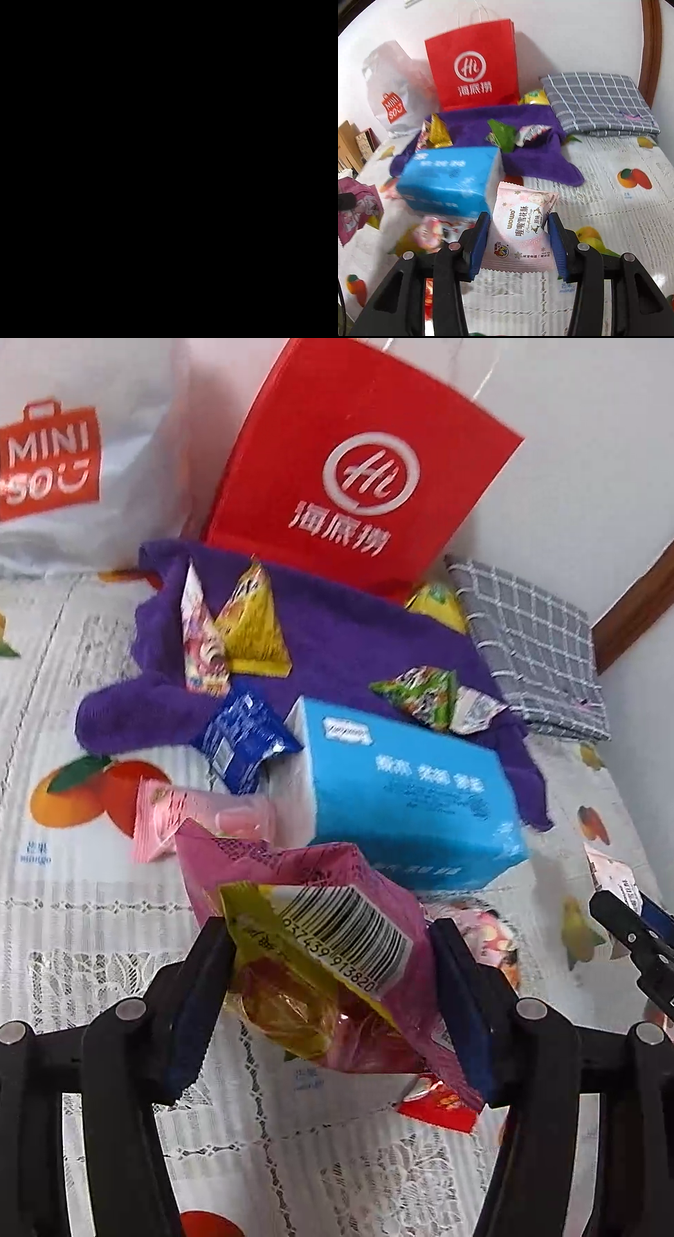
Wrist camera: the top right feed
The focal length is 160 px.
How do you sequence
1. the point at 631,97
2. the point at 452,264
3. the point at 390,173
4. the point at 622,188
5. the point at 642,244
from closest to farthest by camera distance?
the point at 452,264 → the point at 642,244 → the point at 622,188 → the point at 390,173 → the point at 631,97

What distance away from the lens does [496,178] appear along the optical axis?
0.214 m

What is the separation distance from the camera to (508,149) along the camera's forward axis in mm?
291

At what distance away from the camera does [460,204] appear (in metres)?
0.194

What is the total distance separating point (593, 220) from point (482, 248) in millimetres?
162

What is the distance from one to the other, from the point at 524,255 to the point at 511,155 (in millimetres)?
168

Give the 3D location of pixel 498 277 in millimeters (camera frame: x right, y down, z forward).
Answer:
(-11, 122, 147)

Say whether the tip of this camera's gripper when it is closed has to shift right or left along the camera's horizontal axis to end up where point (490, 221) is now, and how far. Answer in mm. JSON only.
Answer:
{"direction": "left", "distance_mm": 24}

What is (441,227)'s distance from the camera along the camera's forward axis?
0.502 ft

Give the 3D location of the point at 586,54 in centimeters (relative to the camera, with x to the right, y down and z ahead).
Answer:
(24.7, -37.1, 36.6)

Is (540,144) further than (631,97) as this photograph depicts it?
No

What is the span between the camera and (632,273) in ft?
0.142

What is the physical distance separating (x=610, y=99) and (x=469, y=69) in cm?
39.7

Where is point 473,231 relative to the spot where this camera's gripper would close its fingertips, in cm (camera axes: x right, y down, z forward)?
(-3.2, -0.4, -3.5)

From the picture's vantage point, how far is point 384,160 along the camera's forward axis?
36.9 centimetres

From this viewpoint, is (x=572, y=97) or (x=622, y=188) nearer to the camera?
(x=622, y=188)

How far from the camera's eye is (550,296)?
12.3 centimetres

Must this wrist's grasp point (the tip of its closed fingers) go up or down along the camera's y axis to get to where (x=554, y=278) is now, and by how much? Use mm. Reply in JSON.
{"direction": "down", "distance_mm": 78}

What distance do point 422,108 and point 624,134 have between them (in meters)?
0.560

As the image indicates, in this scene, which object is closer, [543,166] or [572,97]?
[543,166]

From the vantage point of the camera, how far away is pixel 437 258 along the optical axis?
65mm

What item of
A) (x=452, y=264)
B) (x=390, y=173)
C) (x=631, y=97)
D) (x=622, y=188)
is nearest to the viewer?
(x=452, y=264)

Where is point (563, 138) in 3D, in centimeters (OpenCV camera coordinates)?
(10.5, -5.5, 27.7)

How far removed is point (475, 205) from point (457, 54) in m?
0.365

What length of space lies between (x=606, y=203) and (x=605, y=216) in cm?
2.2

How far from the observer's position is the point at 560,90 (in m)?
0.375

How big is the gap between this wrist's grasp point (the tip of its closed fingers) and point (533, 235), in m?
0.031
